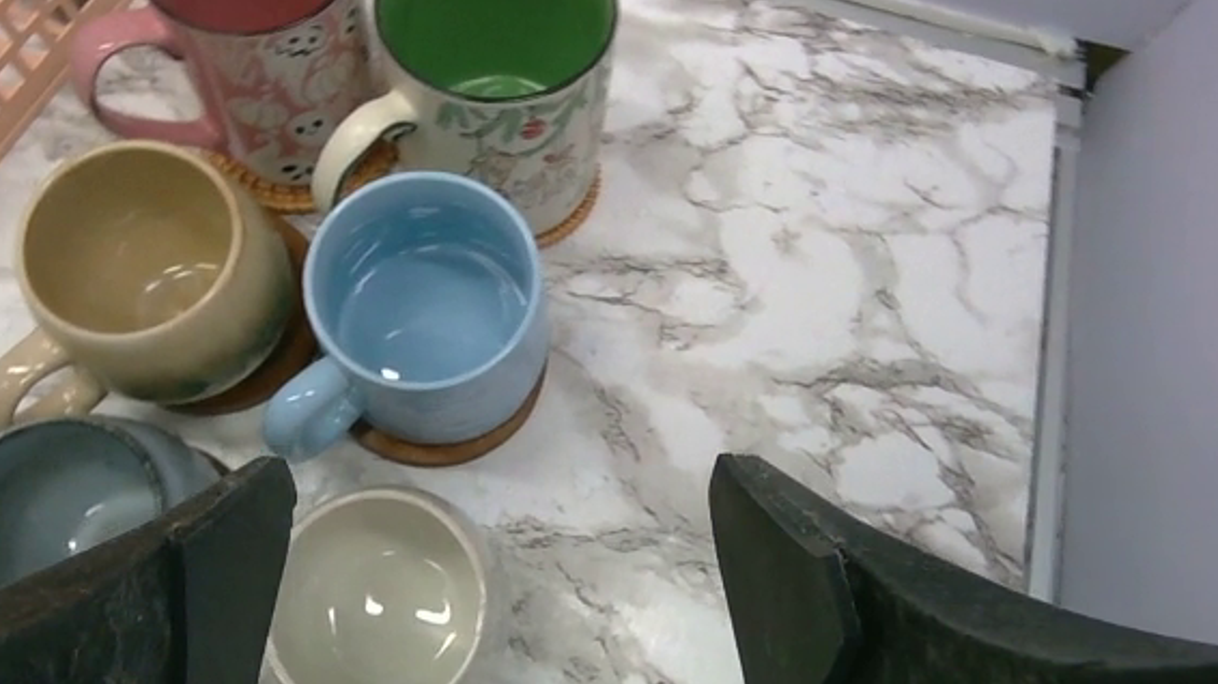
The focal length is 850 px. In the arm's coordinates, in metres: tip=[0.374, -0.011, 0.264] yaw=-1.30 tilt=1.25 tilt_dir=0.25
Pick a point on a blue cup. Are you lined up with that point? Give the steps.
Blue cup: at (422, 291)
Going straight down, the gripper lands at: (483, 581)
Offset right in the image ≈ -0.029 m
Offset up in the image ≈ 0.145 m
Image right, in the arm's axes = (cos(yaw), sin(yaw)) = (cos(-1.30), sin(-1.30)) = (0.267, -0.964)
Image up, in the arm's axes = (-sin(yaw), cos(yaw)) = (0.964, 0.267)
Move = offset right * image right + offset up * image up = -0.029 * (0.267, -0.964) + 0.145 * (0.964, 0.267) = (0.132, 0.067) m
Target = tip + move = (0.374, -0.011) + (0.132, 0.067) = (0.506, 0.056) m
Distance to move = sqrt(0.132^2 + 0.067^2) = 0.148 m
Lined up (within 0.02 m)? 0.148 >= 0.02, so no
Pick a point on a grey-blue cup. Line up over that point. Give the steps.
Grey-blue cup: at (41, 491)
Going straight down, the gripper lands at: (483, 581)
Offset right in the image ≈ -0.177 m
Offset up in the image ≈ 0.041 m
Image right, in the arm's axes = (cos(yaw), sin(yaw)) = (cos(-1.30), sin(-1.30)) = (0.267, -0.964)
Image up, in the arm's axes = (-sin(yaw), cos(yaw)) = (0.964, 0.267)
Move = offset right * image right + offset up * image up = -0.177 * (0.267, -0.964) + 0.041 * (0.964, 0.267) = (-0.008, 0.182) m
Target = tip + move = (0.374, -0.011) + (-0.008, 0.182) = (0.366, 0.171) m
Distance to move = sqrt((-0.008)^2 + 0.182^2) = 0.182 m
Lined up to begin with (within 0.02 m)? 0.182 >= 0.02, so no
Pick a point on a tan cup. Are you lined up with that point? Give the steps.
Tan cup: at (156, 274)
Going straight down, the gripper lands at: (483, 581)
Offset right in the image ≈ -0.153 m
Offset up in the image ≈ 0.147 m
Image right, in the arm's axes = (cos(yaw), sin(yaw)) = (cos(-1.30), sin(-1.30)) = (0.267, -0.964)
Image up, in the arm's axes = (-sin(yaw), cos(yaw)) = (0.964, 0.267)
Move = offset right * image right + offset up * image up = -0.153 * (0.267, -0.964) + 0.147 * (0.964, 0.267) = (0.101, 0.187) m
Target = tip + move = (0.374, -0.011) + (0.101, 0.187) = (0.475, 0.176) m
Distance to move = sqrt(0.101^2 + 0.187^2) = 0.213 m
Lined up (within 0.02 m)? 0.213 >= 0.02, so no
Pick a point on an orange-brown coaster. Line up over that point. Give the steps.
Orange-brown coaster: at (429, 457)
Going straight down, the gripper lands at: (483, 581)
Offset right in the image ≈ -0.024 m
Offset up in the image ≈ 0.067 m
Image right, in the arm's axes = (cos(yaw), sin(yaw)) = (cos(-1.30), sin(-1.30)) = (0.267, -0.964)
Image up, in the arm's axes = (-sin(yaw), cos(yaw)) = (0.964, 0.267)
Move = offset right * image right + offset up * image up = -0.024 * (0.267, -0.964) + 0.067 * (0.964, 0.267) = (0.058, 0.041) m
Target = tip + move = (0.374, -0.011) + (0.058, 0.041) = (0.432, 0.030) m
Distance to move = sqrt(0.058^2 + 0.041^2) = 0.071 m
Lined up to begin with (within 0.02 m)? 0.071 >= 0.02, so no
